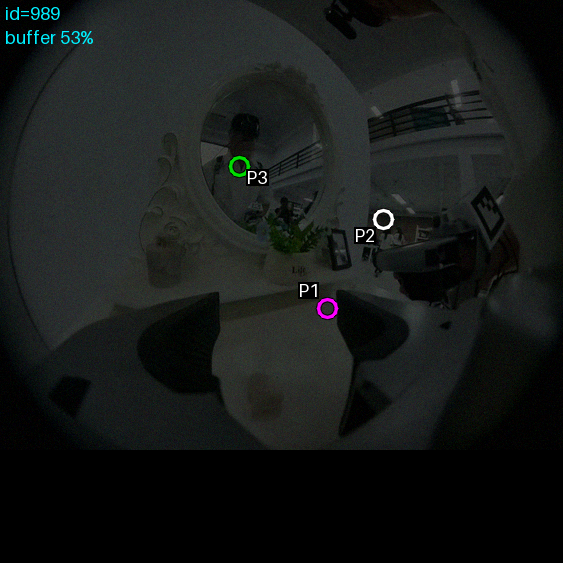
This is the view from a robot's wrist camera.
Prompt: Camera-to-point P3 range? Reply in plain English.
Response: It's about 14.7 inches away.

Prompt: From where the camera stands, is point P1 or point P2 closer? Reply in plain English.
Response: Point P1.

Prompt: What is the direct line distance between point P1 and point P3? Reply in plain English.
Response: Just about 20.2 inches.

